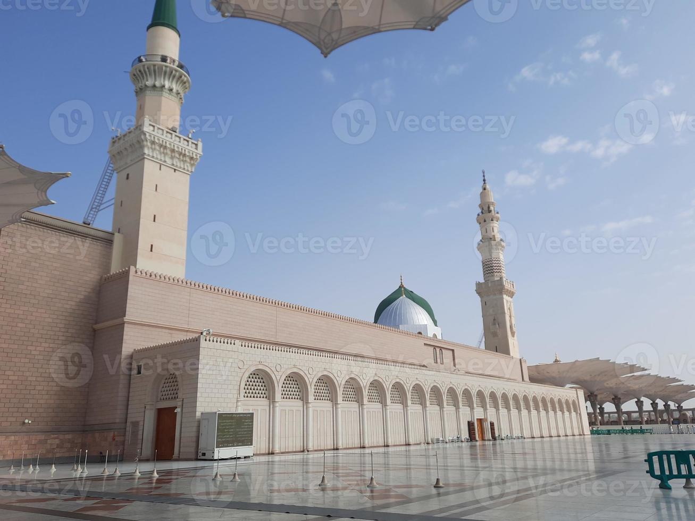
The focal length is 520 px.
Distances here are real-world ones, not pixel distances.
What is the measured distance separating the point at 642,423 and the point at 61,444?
75037 millimetres

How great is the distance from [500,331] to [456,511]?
48707mm

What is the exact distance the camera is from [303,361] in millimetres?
24016

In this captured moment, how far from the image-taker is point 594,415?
70812mm

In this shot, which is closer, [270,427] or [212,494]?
[212,494]

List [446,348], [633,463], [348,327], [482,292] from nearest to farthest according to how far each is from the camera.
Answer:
[633,463] < [348,327] < [446,348] < [482,292]

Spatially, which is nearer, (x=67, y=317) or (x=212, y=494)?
(x=212, y=494)

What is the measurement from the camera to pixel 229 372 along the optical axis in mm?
20828

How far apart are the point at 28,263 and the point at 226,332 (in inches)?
363

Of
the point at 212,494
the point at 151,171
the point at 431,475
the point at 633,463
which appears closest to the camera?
the point at 212,494

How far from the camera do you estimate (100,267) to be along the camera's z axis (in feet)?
82.4

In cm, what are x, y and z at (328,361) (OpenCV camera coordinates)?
(-94, 499, 2538)

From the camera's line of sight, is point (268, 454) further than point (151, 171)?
No

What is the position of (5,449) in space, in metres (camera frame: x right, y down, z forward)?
(-13.23, 7.30, 19.91)

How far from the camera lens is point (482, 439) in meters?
36.8

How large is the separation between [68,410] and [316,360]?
11.0 meters

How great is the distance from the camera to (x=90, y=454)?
2148cm

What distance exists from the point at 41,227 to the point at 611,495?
23671 millimetres

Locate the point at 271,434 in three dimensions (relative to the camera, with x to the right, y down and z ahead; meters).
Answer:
(-3.24, 7.44, 22.08)

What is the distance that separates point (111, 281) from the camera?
2408 centimetres

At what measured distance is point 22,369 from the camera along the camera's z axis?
21141 mm

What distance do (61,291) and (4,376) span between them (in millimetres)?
4219

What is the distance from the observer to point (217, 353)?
2048 centimetres
